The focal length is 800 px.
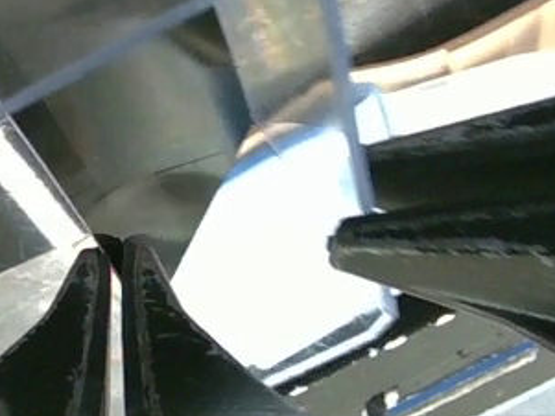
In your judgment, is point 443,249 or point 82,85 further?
point 82,85

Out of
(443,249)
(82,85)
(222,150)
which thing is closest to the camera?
(443,249)

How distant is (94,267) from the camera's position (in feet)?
0.413

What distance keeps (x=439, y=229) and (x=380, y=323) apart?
0.196 metres

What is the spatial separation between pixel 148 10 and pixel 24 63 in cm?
2.7

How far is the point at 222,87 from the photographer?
0.590 feet

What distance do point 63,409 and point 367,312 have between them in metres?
0.223

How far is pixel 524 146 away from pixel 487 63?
0.089 m

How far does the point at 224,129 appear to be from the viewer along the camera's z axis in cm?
18.9

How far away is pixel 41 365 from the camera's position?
8.7cm

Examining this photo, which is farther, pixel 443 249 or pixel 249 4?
pixel 249 4

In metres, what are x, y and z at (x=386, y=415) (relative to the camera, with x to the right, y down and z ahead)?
(0.045, 0.090, 0.370)

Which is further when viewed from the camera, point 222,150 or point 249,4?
point 222,150

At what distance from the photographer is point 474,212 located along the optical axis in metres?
0.113

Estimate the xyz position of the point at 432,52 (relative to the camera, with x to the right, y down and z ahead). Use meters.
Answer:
(0.035, -0.036, 0.191)

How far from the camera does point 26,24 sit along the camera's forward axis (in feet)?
0.475

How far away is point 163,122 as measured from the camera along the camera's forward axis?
0.585 feet

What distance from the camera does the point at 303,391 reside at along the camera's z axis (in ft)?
1.058

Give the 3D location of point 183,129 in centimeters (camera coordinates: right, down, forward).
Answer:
(-2.2, -1.8, 18.3)

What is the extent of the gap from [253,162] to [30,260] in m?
0.062

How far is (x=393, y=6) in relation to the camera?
18.8cm

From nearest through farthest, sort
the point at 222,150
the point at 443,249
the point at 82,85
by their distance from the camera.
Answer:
the point at 443,249, the point at 82,85, the point at 222,150

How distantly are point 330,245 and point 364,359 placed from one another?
0.205m
